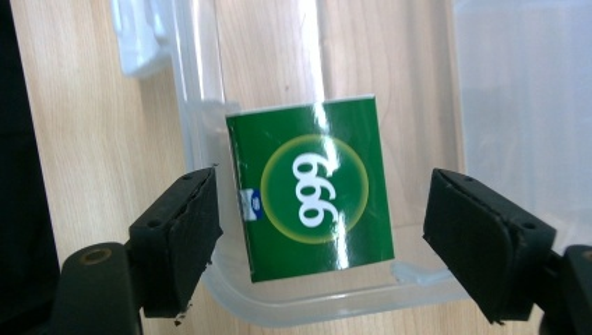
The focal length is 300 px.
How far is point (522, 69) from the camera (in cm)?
24.2
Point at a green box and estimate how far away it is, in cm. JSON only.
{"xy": [307, 154], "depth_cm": 14.7}
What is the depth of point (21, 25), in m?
0.209
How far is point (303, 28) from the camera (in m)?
0.225
